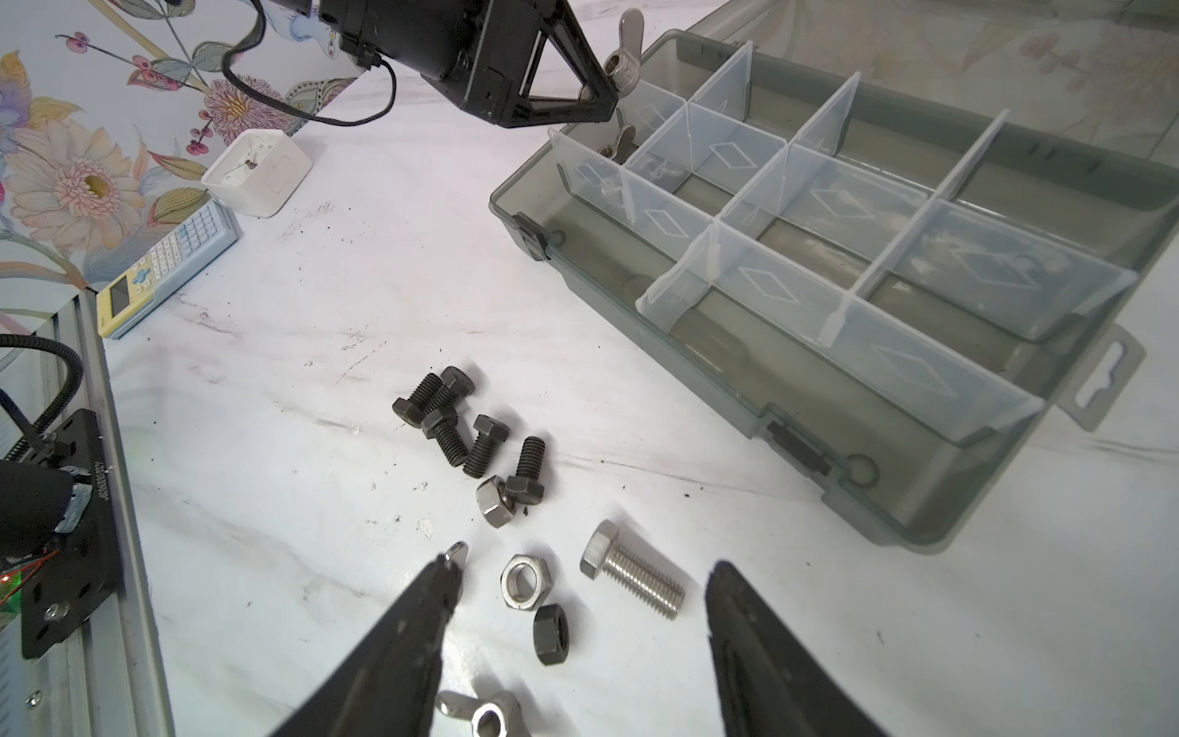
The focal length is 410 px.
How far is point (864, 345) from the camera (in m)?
0.20
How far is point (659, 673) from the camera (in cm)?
19.3
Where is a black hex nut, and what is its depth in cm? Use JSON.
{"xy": [551, 634], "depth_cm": 19.5}
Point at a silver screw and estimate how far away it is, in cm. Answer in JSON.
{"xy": [632, 573], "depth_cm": 19.8}
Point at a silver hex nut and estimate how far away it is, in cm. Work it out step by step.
Location: (525, 583)
Edges: (501, 582), (551, 582)
Apparent span = 551 - 501 = 50 px
Real span ≈ 2.7 cm
Depth = focal length * real span / apparent span = 410 * 2.7 / 50 = 22.1 cm
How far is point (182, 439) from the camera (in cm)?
35.0
